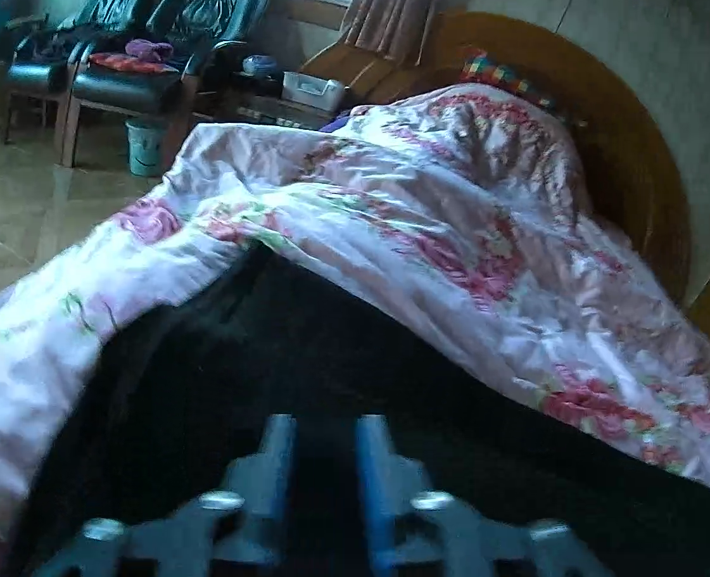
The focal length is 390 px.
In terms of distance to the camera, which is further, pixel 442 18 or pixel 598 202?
pixel 598 202

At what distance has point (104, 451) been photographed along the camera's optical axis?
13.9 centimetres

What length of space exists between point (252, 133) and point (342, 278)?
0.330 metres

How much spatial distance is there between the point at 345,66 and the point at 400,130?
35.47 inches

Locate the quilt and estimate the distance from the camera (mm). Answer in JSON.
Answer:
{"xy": [460, 260], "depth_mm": 472}

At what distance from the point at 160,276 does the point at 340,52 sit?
1.667 m

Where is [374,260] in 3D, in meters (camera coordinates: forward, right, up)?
(0.349, 0.018, 0.025)

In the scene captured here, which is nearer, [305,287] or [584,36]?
[305,287]

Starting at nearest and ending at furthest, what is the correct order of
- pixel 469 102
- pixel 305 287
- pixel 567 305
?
1. pixel 305 287
2. pixel 567 305
3. pixel 469 102

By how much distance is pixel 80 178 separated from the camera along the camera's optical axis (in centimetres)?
133.5

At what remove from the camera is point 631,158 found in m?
1.420

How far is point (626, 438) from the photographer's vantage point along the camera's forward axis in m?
0.354

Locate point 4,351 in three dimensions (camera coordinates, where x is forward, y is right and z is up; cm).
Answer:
(14.6, -18.9, -2.9)

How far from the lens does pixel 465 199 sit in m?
0.567

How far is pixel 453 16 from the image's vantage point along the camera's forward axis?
52.64 inches

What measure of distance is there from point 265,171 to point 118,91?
1.135 meters

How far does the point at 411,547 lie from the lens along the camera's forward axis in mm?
66

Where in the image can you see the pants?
(335,361)

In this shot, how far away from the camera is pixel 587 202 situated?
1256mm
